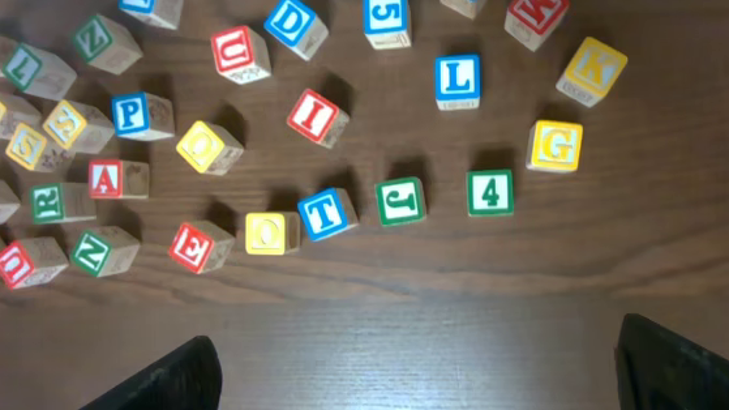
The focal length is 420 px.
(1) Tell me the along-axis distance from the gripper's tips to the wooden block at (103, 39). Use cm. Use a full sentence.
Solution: To be level with the wooden block at (103, 39), the gripper must still advance 27.8 centimetres.
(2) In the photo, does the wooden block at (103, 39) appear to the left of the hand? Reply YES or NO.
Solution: YES
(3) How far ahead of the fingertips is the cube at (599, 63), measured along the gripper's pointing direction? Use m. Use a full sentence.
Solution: Along the gripper's pointing direction, the cube at (599, 63) lies ahead of the fingertips by 0.218 metres.
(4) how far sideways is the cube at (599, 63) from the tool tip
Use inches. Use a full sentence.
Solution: To line the gripper up with the cube at (599, 63), it needs to move 4.9 inches to the right.
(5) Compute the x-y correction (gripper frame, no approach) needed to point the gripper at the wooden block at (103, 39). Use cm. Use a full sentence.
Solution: To line the gripper up with the wooden block at (103, 39) in its own frame, it should move 23.7 centimetres to the left and 5.4 centimetres up.
